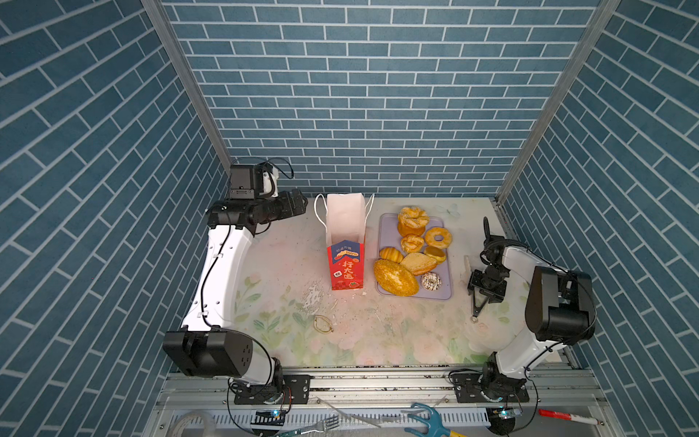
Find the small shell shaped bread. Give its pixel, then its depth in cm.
(410, 243), 103.5 cm
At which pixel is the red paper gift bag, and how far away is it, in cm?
(346, 211), 94.4 cm
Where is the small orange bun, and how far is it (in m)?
(435, 252), 1.005 m
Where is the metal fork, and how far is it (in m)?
(327, 424), 0.697 m
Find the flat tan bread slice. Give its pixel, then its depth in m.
(418, 263), 0.966 m
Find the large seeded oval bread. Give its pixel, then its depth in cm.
(391, 276), 91.1 cm
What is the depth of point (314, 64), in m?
0.84
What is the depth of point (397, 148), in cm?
107.6
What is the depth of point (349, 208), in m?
0.92
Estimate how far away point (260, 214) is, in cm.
55.8
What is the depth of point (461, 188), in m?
1.25
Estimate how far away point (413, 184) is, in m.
1.23
